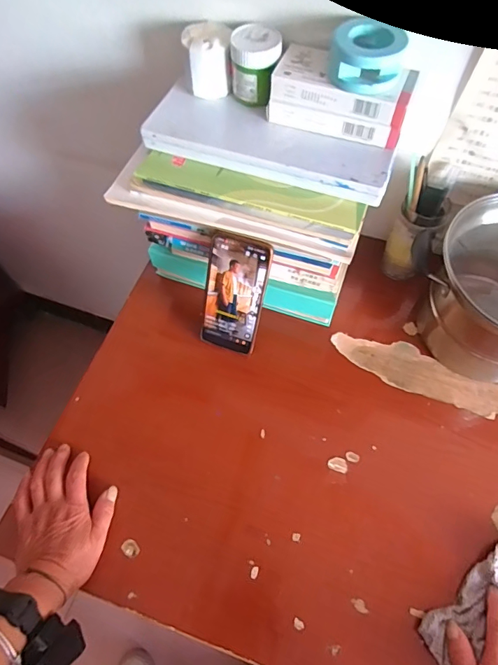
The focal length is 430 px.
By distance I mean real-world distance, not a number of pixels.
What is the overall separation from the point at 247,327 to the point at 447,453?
0.298m

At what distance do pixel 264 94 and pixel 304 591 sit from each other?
1.826ft

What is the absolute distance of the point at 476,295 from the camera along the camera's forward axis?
1.890 ft

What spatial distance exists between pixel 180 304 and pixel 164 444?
0.776 ft

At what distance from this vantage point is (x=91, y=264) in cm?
111.7

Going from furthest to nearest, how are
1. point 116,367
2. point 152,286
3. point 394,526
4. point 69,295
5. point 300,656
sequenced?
point 69,295 → point 152,286 → point 116,367 → point 394,526 → point 300,656

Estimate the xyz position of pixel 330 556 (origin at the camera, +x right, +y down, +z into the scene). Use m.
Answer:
(0.092, 0.252, 0.485)

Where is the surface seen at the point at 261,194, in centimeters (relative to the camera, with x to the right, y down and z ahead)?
(1.4, -15.3, 47.7)

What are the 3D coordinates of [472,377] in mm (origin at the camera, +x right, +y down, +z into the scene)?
(303, 61, 582)

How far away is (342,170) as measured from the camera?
18.11 inches

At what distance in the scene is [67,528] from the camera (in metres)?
0.460

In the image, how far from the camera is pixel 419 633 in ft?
1.474

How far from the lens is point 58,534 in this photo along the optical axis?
1.504ft

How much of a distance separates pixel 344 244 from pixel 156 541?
39.4 cm

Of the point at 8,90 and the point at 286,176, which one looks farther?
the point at 8,90

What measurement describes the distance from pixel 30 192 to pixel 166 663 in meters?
1.187

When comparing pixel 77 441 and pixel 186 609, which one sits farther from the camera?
pixel 77 441

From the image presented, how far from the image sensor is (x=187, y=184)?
1.579 ft

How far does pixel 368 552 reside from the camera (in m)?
0.488

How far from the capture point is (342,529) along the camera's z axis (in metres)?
0.500

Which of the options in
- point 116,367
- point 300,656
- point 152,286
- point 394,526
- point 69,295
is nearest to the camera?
point 300,656

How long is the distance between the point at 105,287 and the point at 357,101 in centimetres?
89.4

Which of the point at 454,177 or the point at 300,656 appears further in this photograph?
the point at 454,177
